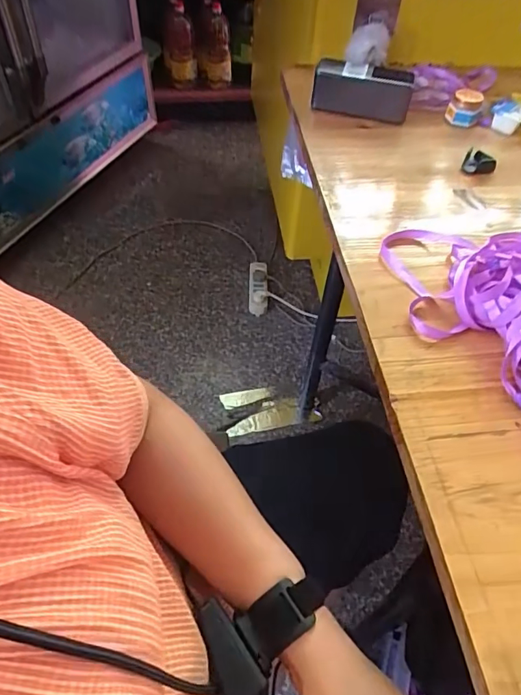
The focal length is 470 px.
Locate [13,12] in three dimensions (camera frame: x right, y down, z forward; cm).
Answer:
(-69.5, -94.4, 133.8)

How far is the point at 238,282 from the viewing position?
1544 millimetres

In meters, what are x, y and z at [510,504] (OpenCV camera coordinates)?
(0.168, 0.106, 0.319)

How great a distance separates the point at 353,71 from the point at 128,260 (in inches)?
47.05

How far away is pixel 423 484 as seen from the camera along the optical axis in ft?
1.056

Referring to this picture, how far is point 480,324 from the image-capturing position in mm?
408

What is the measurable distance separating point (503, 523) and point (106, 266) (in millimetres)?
1433

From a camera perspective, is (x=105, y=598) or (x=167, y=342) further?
(x=167, y=342)

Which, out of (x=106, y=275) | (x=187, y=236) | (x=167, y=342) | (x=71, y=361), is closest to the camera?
(x=71, y=361)

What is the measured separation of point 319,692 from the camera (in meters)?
0.302

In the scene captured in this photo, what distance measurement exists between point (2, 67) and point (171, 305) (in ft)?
2.756

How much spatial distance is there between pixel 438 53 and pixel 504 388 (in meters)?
0.606

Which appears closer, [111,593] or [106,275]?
[111,593]

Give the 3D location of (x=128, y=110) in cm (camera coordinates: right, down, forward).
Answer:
(-55.2, -99.1, 198.2)

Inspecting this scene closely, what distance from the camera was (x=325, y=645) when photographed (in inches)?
12.40

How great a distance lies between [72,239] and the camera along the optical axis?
1777 millimetres

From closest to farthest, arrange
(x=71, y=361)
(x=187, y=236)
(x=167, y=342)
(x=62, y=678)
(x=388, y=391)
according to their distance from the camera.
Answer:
(x=62, y=678) < (x=71, y=361) < (x=388, y=391) < (x=167, y=342) < (x=187, y=236)

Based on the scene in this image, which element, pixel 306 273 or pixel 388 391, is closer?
pixel 388 391

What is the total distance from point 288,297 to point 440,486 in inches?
46.29

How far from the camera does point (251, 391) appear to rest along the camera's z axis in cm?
124.6

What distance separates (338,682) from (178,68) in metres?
2.490

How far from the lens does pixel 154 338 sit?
1.371 m

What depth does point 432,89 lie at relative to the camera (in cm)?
68.6
